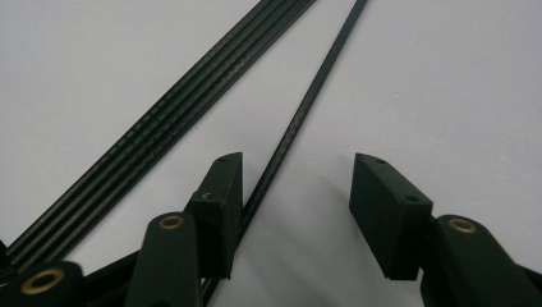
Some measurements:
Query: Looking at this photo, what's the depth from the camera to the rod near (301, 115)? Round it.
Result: 13 cm
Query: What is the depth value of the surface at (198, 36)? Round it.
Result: 15 cm
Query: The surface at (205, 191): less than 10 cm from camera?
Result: yes
